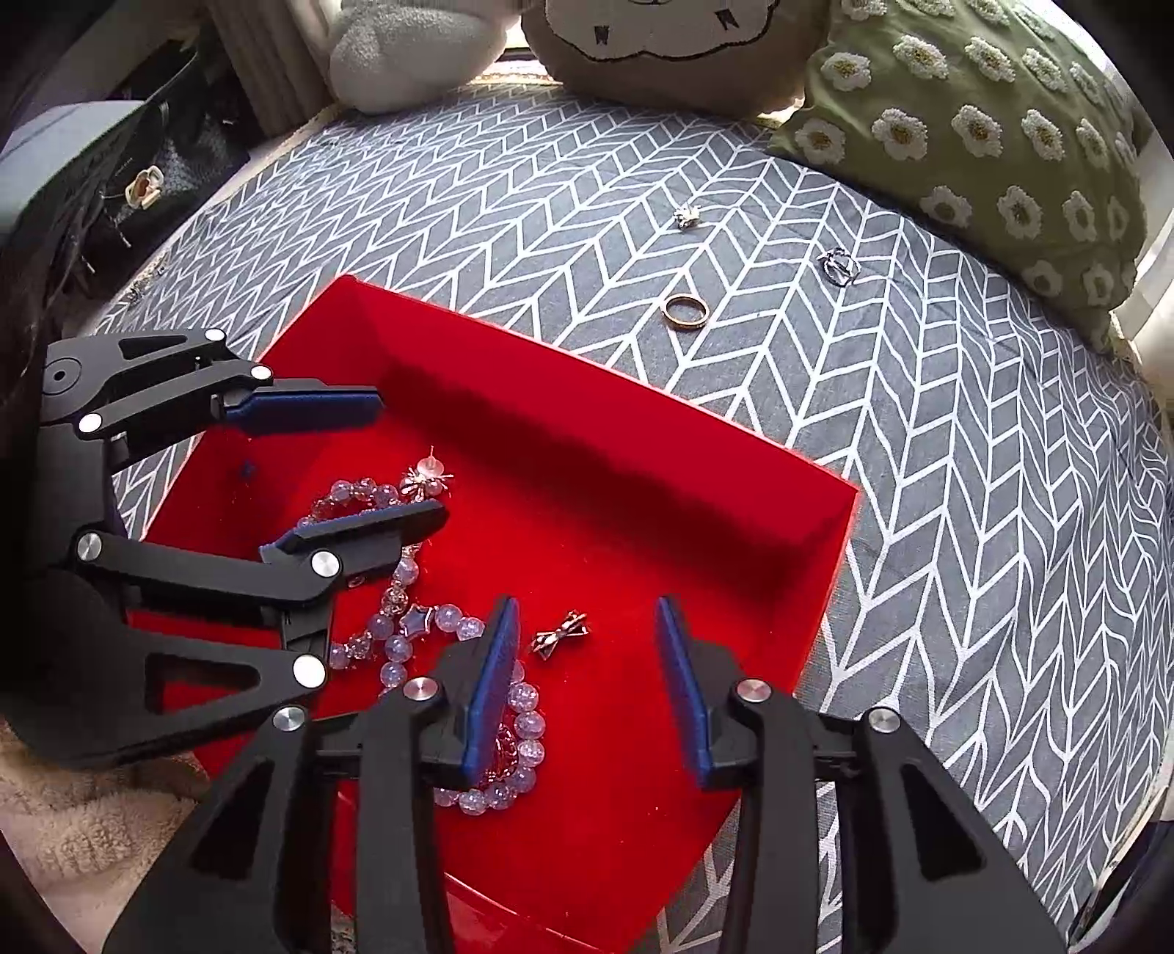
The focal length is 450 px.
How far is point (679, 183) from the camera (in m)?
0.257
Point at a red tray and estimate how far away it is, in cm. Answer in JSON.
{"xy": [596, 494], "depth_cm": 16.5}
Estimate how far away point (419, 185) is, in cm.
28.1
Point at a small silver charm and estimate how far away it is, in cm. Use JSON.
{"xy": [548, 641], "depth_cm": 14.2}
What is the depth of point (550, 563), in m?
0.156
